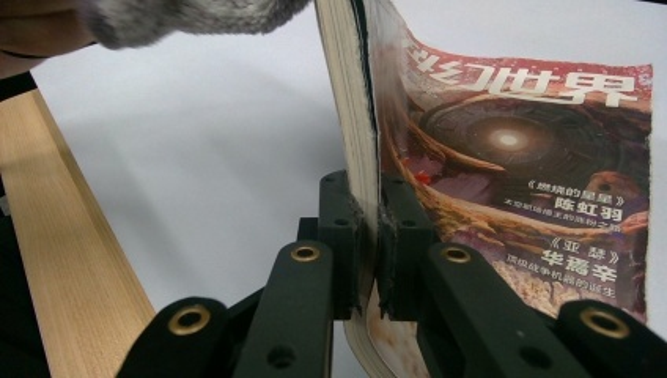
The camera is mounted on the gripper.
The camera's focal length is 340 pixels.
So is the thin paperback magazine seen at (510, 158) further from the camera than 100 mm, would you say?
yes
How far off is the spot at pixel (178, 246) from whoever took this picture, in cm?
Relative to the camera, the spot at pixel (178, 246) sits at a depth of 17.4 cm.
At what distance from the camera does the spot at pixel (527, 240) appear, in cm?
The camera sees the spot at pixel (527, 240) at a depth of 14.6 cm.
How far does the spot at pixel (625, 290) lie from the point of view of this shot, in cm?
The estimated depth of the spot at pixel (625, 290) from the camera is 12.3 cm.
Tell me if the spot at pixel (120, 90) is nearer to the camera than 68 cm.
yes
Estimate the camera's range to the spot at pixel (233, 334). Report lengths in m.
In this image, the depth of the spot at pixel (233, 334) is roughly 0.062 m.
